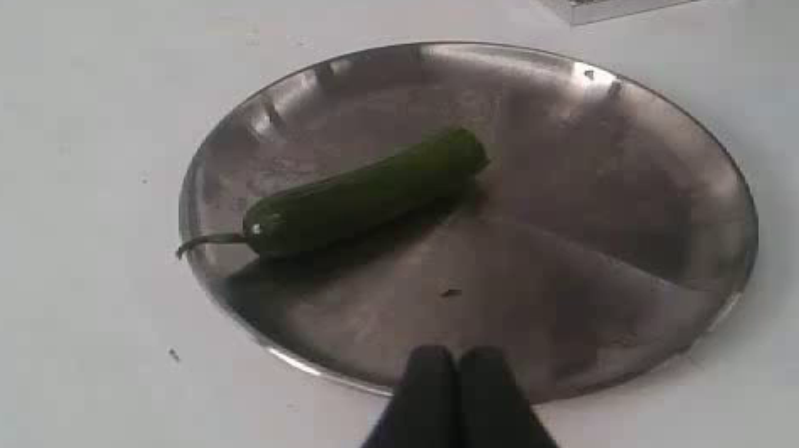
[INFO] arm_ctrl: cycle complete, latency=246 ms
What's the camera's distance to the vegetable at (366, 196)? Tell me briefly.
About 14.2 inches from the camera.
Is the target, the vegetable at (366, 196), left or right of where the fingers are? Tell me briefly.
Left, no doubt.
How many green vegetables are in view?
Just one.
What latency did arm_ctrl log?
246 ms
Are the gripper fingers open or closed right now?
They look closed, with the two tips side by side and nearly touching.
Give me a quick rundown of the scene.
A round, shiny metal plate sits on a white surface, with a long green vegetable lying on it and its thin stem poking over the left rim. Dark gripper fingers come in from the bottom edge, and part of a metallic object shows at the top right.
